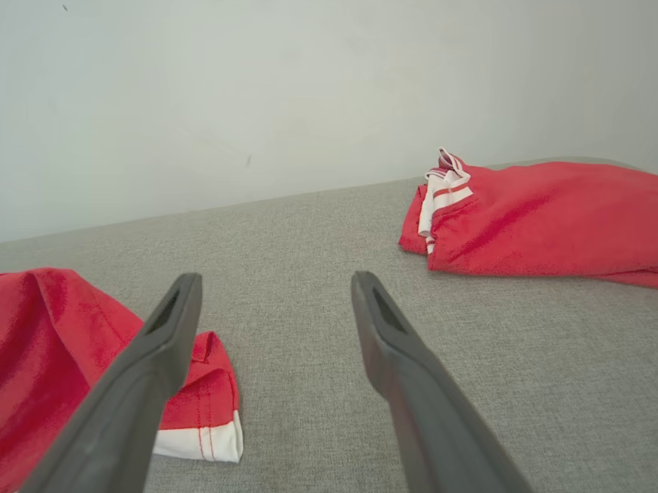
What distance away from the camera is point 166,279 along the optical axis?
29.0cm

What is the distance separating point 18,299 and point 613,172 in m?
0.402

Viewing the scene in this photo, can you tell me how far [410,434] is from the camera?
0.233 ft

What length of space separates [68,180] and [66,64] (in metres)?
0.174

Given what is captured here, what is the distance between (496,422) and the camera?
0.594 ft

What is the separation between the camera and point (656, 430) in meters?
0.173

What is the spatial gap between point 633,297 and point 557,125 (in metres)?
0.370

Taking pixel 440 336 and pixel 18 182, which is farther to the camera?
pixel 18 182

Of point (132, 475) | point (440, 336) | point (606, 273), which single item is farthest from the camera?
point (606, 273)

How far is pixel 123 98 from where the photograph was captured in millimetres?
481

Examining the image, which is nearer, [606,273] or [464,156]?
[606,273]

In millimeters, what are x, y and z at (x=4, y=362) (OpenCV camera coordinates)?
(-159, 57, 166)

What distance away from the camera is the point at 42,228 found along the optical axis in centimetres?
58.5

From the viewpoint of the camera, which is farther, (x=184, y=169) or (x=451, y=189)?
(x=184, y=169)

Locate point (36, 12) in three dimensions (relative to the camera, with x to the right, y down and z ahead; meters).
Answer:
(-0.364, -0.294, 0.418)

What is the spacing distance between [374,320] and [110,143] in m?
0.560

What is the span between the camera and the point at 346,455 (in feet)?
0.568

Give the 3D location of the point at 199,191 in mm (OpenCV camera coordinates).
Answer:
(-199, -85, 560)

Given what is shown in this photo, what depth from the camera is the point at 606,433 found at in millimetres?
174

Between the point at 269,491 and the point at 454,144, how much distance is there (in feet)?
1.602

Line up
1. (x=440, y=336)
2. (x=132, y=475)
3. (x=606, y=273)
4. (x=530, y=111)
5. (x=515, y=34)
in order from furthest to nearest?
1. (x=530, y=111)
2. (x=515, y=34)
3. (x=606, y=273)
4. (x=440, y=336)
5. (x=132, y=475)

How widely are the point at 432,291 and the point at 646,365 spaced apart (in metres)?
0.108

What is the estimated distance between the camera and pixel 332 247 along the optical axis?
301 millimetres
